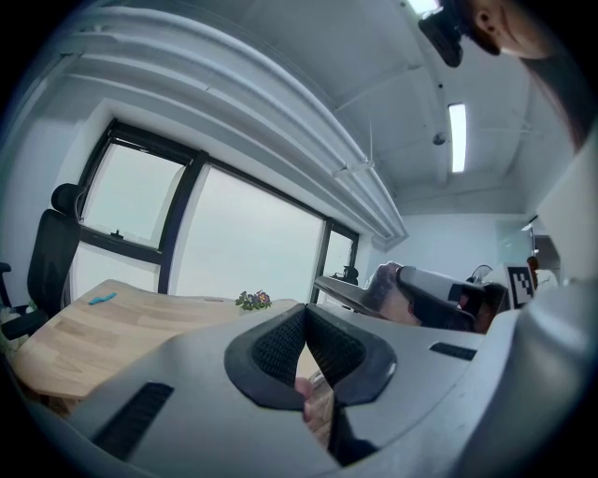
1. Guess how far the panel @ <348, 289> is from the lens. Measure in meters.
roughly 0.20m
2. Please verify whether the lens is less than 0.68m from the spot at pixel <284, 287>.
no
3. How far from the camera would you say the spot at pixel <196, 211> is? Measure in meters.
roughly 1.01m
